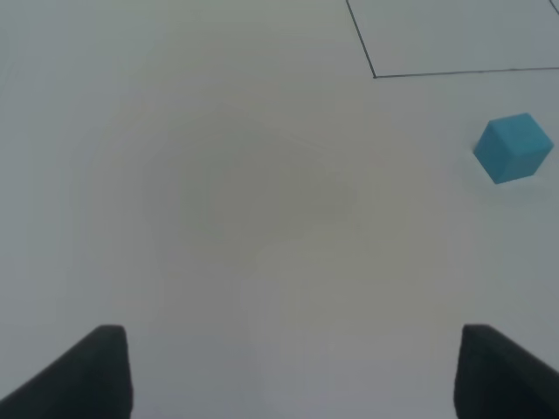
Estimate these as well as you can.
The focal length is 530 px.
Estimate how much forward motion is left before the fingertips come level with the cyan-blue cube located at column 513, row 147. Use inches. About 12.6 inches, forward only.
You're trying to reach the cyan-blue cube located at column 513, row 147. Move left or right? Right for the cyan-blue cube located at column 513, row 147.
